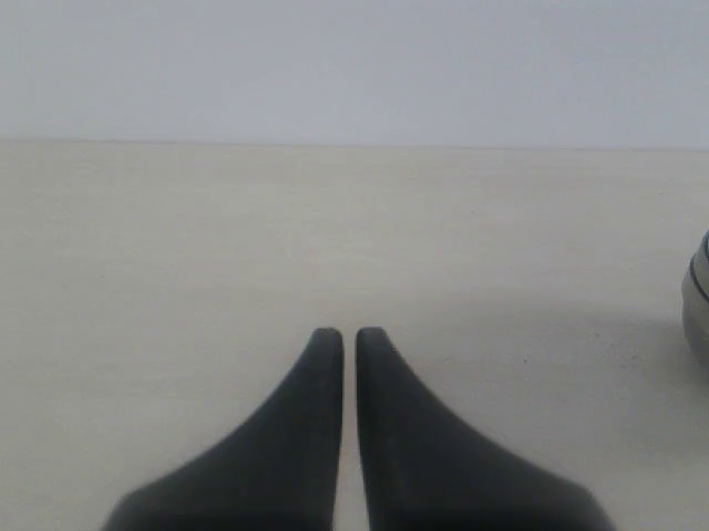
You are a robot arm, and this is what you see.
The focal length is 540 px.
### the spot at pixel 103,61 vs the spot at pixel 114,215, which is further away
the spot at pixel 103,61

### I want to know how far the spot at pixel 469,169 is from the camera.
approximately 626 mm

### How far is the spot at pixel 246,139 from the spot at pixel 185,19?
approximately 149 mm

### How far away from the viewer does the spot at pixel 185,19 sit?
approximately 601 mm

### Guess how far the spot at pixel 223,62 is from the lens.
approximately 626 mm

### The spot at pixel 21,389 — depth?
approximately 346 mm

### What is the direct line distance between the spot at pixel 469,169 and the spot at pixel 114,215?
approximately 380 mm

